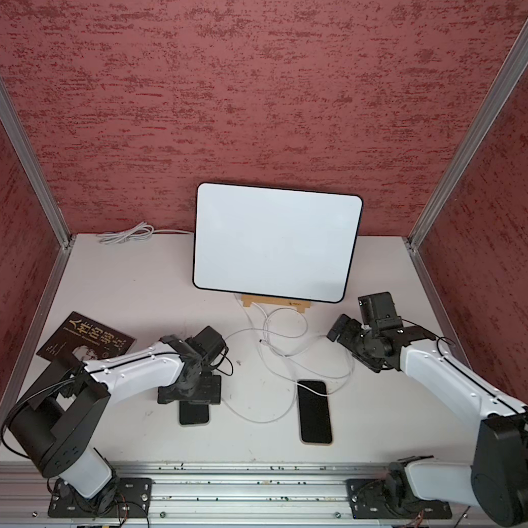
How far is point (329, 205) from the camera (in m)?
0.91
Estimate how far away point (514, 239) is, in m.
0.85
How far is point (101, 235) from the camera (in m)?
1.21
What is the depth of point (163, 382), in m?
0.60
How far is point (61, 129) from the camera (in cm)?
97.7
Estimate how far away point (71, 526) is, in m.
0.72
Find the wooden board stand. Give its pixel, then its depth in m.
(301, 305), 1.011 m
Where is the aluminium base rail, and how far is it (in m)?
(210, 492), 0.770 m
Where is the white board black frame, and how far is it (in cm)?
(296, 244), 96.7 cm
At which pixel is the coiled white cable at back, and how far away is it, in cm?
(107, 238), 119.5 cm
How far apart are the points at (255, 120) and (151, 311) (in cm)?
58.4
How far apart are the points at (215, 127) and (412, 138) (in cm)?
53.6
